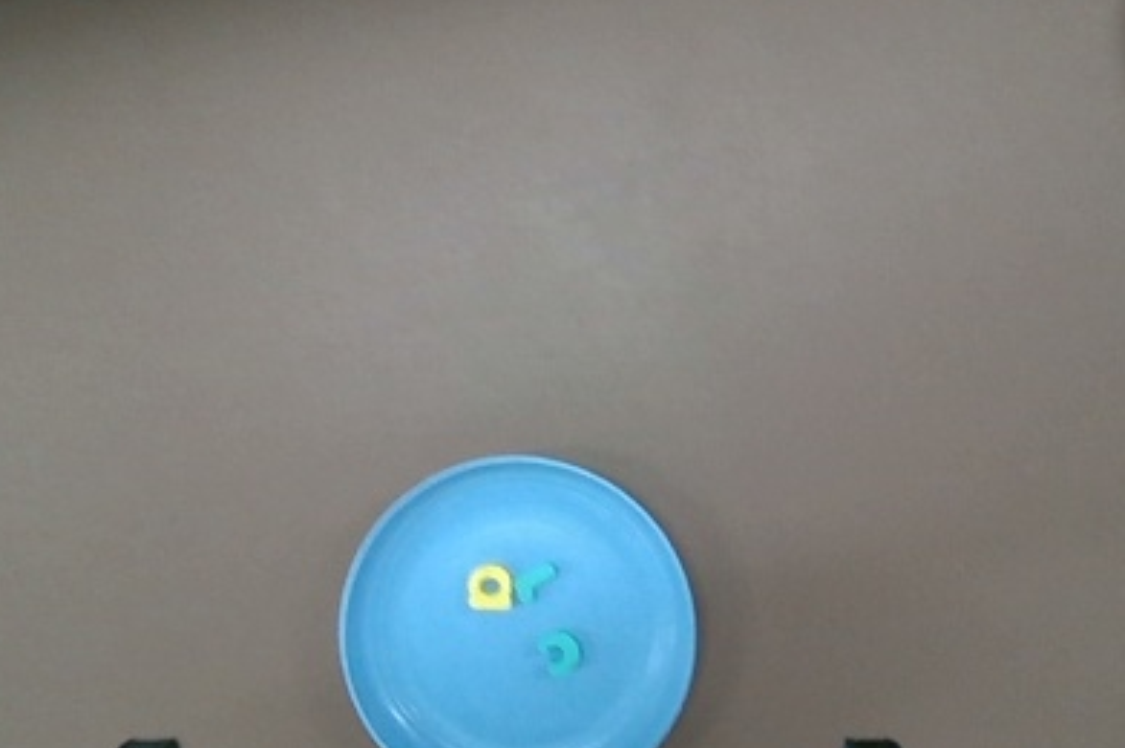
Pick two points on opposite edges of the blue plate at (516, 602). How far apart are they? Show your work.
Actual size ≈ 19.7 cm
Edge pixels: (340, 635), (694, 635)
Apparent size = 694 − 340 = 354 px
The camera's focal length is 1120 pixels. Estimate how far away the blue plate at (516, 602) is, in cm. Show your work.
Depth = focal length × actual size ÷ apparent size = 1120 × 19.7 ÷ 354 = 62.3 cm
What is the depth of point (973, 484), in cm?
63.7
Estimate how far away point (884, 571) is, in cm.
63.7
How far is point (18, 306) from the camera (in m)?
0.652
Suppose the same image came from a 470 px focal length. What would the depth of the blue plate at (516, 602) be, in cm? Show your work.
Depth = focal length × actual size ÷ apparent size = 470 × 19.7 ÷ 354 = 26.2 cm
